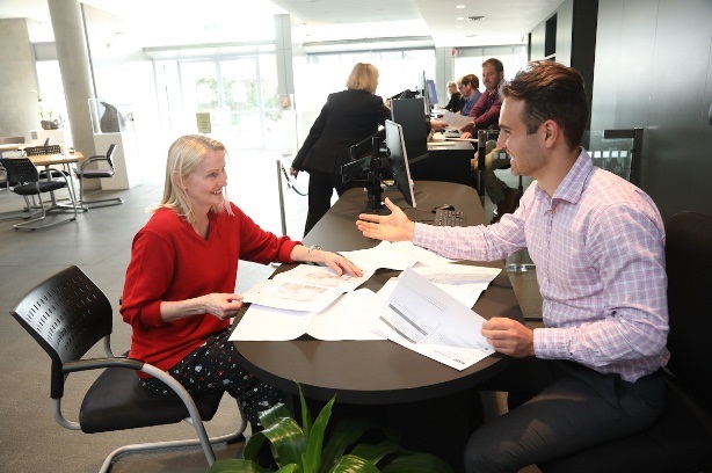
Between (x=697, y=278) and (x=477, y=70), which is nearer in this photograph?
(x=697, y=278)

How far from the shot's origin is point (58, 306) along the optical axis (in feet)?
5.66

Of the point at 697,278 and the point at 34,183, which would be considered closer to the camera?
the point at 697,278

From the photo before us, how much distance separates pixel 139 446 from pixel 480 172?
3.75m

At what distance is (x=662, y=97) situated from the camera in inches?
149

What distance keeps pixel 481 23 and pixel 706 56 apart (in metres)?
9.25

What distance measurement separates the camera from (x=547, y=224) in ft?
4.80

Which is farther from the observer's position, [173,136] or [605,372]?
[173,136]

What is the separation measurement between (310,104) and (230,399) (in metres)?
12.3

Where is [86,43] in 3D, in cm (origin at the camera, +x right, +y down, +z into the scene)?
(-455, -326, 895)

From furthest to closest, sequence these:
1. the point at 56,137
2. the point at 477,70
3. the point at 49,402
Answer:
the point at 477,70 > the point at 56,137 > the point at 49,402

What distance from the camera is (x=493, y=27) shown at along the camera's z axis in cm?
1238

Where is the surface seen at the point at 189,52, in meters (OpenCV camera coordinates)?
(-4.71, -5.21, 15.02)

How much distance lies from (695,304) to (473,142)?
4.65m

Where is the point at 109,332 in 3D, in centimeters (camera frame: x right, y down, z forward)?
(-92, 36, 198)

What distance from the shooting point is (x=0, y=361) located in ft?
10.3

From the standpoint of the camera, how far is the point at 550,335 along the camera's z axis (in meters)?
1.27

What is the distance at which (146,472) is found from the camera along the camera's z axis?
2.12 metres

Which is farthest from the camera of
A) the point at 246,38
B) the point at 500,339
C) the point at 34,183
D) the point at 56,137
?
the point at 246,38

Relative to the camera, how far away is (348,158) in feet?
12.9

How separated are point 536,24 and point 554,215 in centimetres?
1236

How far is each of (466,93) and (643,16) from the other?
4607mm

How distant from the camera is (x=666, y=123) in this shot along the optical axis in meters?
3.69
